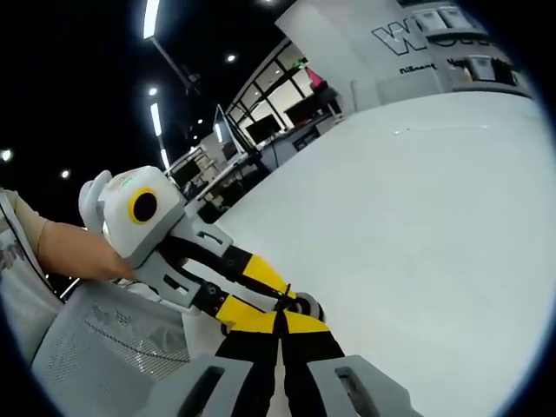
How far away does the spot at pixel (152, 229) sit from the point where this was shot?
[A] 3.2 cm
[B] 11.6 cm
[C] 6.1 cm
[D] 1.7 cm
B
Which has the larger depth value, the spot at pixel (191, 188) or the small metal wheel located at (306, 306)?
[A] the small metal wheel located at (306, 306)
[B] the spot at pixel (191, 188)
B
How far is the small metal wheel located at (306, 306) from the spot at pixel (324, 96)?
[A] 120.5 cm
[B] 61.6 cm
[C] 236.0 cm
C
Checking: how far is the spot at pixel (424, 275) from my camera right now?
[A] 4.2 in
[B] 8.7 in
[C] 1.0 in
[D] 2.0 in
A
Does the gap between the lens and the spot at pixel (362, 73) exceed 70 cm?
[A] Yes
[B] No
A
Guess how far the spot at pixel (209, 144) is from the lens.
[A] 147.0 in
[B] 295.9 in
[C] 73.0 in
A
